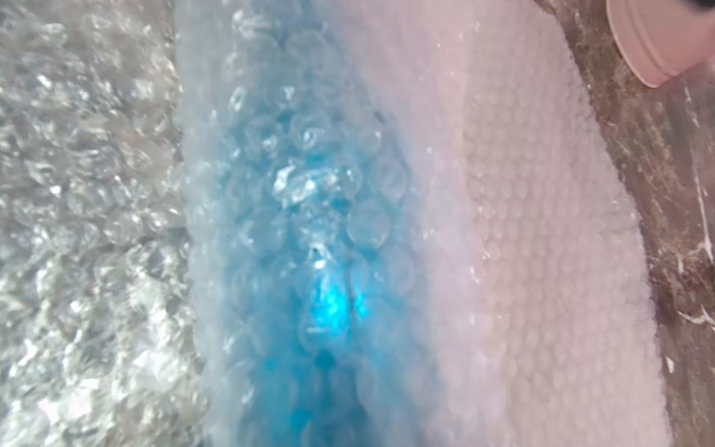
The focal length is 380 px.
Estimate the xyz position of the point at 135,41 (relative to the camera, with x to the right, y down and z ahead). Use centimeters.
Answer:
(-6.9, -5.2, 12.7)

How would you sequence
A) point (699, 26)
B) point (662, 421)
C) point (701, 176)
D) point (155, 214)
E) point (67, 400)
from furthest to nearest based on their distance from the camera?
point (701, 176), point (699, 26), point (662, 421), point (155, 214), point (67, 400)

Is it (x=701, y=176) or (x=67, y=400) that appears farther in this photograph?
(x=701, y=176)

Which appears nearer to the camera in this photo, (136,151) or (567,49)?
(136,151)

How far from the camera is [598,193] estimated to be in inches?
9.43

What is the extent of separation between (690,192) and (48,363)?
44.0cm

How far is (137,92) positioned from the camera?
0.401ft

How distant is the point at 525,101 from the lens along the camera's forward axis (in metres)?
0.22

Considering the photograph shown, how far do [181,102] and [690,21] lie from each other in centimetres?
35.9

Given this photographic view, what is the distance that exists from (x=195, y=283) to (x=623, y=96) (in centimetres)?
34.1

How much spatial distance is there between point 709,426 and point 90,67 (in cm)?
38.5

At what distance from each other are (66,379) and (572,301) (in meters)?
0.21

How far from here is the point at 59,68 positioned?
4.50 inches

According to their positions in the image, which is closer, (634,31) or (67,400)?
(67,400)

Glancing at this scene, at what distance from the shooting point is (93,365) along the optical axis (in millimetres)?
97

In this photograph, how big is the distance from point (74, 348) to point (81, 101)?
0.06 meters

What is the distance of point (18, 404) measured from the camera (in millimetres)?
88

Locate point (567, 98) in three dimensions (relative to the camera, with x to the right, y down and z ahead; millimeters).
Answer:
(140, -77, 251)

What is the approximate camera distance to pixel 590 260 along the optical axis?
0.699 ft

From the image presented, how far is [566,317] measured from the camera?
0.19m

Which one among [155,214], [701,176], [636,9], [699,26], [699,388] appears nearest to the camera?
[155,214]

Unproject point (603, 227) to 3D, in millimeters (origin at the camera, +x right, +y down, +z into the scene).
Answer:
(157, 3, 233)

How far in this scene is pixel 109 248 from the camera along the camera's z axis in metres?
0.11
